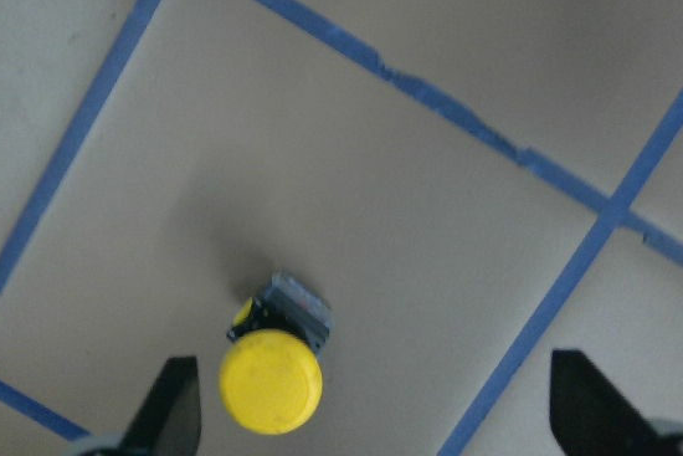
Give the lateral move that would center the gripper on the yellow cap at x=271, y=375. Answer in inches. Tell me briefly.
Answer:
Just about 1.3 inches left.
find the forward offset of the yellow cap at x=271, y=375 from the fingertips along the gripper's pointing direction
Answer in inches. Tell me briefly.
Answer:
Around 2.3 inches forward.
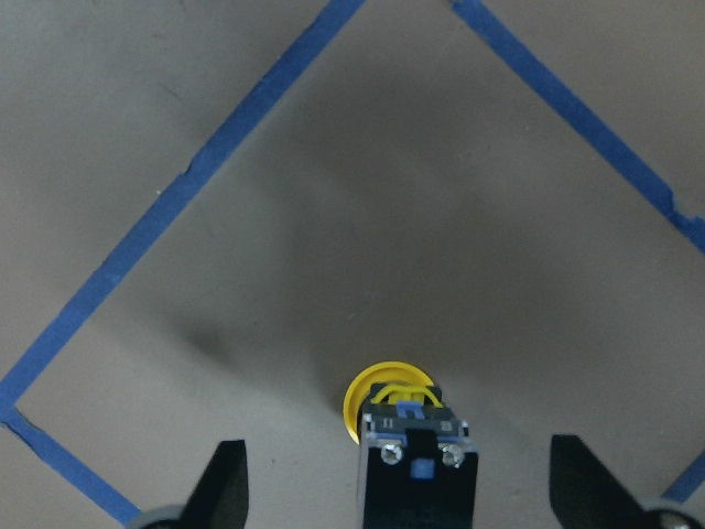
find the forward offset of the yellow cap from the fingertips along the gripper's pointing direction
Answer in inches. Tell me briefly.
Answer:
Around 1.7 inches forward.
